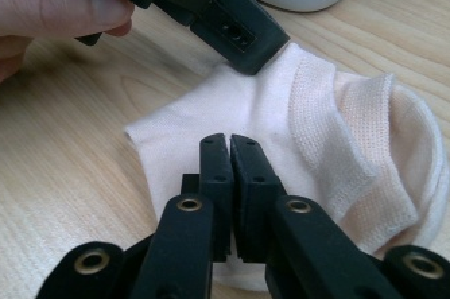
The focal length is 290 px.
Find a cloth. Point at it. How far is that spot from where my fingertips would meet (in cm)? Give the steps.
Where the fingertips would meet: at (226, 166), depth ~ 11.2 cm
Cloth: at (342, 128), depth ~ 8.8 cm
Ahead = object depth - fingertip depth = 8.8 - 11.2 = -2.4 cm
Right of the fingertips ~ 3.3 cm
Down from the fingertips ~ -1.3 cm
Total distance = sqrt(ahead**2 + right**2 + down**2) = sqrt((-2.4)**2 + 3.3**2 + (-1.3)**2) = 4.3 cm
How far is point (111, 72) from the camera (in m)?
0.152
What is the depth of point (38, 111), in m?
0.142
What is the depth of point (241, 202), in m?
0.073
